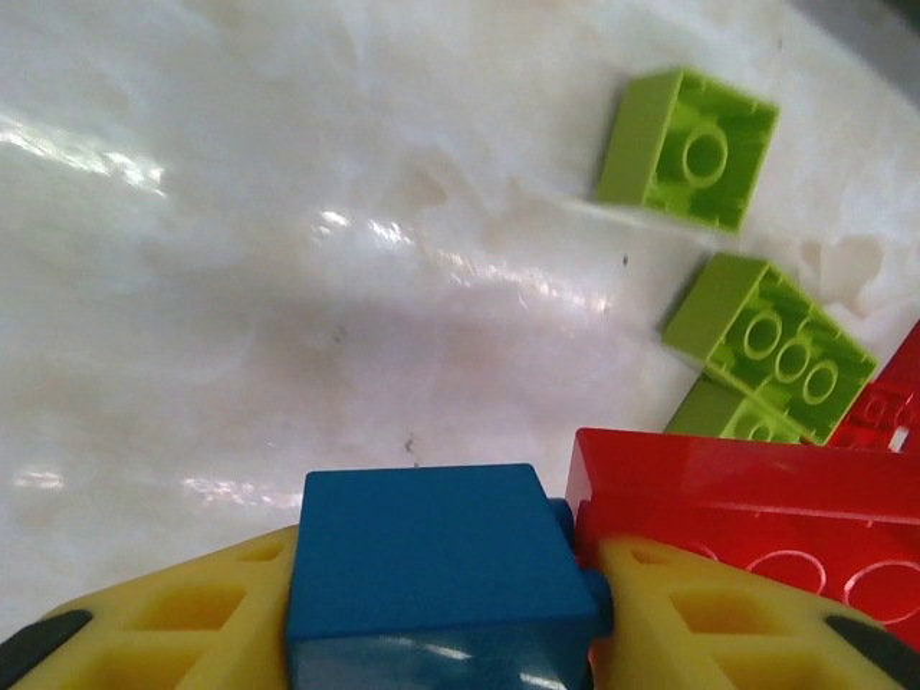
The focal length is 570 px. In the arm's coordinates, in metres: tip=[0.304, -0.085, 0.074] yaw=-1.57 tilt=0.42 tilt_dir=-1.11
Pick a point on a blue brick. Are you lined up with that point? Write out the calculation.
Blue brick: at (431, 561)
Spot straight below the gripper: (455, 556)
Gap right in the picture ~ -0.009 m
Gap up in the picture ~ 0.011 m
Picture right, in the arm's axes = (cos(yaw), sin(yaw)) = (cos(-1.57), sin(-1.57)) = (0.001, -1.000)
Picture up, in the arm's axes = (-sin(yaw), cos(yaw)) = (1.000, 0.001)
Move = gap right * picture right + gap up * picture up = -0.009 * (0.001, -1.000) + 0.011 * (1.000, 0.001) = (0.011, 0.009) m
Goal = tip + move = (0.304, -0.085) + (0.011, 0.009) = (0.315, -0.076) m
Distance to move = sqrt(0.011**2 + 0.009**2) = 0.014 m
Lined up (within 0.02 m)? 0.014 < 0.02, so yes
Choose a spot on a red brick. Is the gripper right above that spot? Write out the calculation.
Red brick: at (748, 489)
Spot straight below the gripper: (455, 556)
Gap right in the picture ~ 0.038 m
Gap up in the picture ~ 0.016 m
Picture right, in the arm's axes = (cos(yaw), sin(yaw)) = (cos(-1.57), sin(-1.57)) = (0.001, -1.000)
Picture up, in the arm's axes = (-sin(yaw), cos(yaw)) = (1.000, 0.001)
Move = gap right * picture right + gap up * picture up = 0.038 * (0.001, -1.000) + 0.016 * (1.000, 0.001) = (0.016, -0.038) m
Goal = tip + move = (0.304, -0.085) + (0.016, -0.038) = (0.320, -0.123) m
Distance to move = sqrt(0.016**2 + (-0.038)**2) = 0.041 m
Lined up (within 0.02 m)? 0.041 >= 0.02, so no
